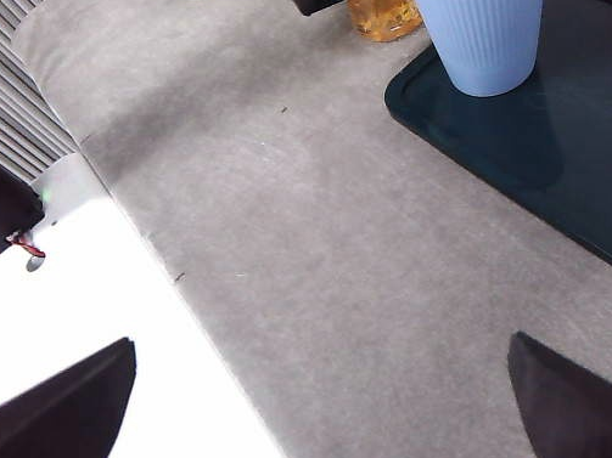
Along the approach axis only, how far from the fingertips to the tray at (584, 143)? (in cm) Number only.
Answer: 21.1
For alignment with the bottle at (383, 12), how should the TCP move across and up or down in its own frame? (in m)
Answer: right: 0.046 / up: 0.069
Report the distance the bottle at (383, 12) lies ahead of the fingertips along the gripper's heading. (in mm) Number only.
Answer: 342
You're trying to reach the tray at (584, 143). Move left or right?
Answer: right
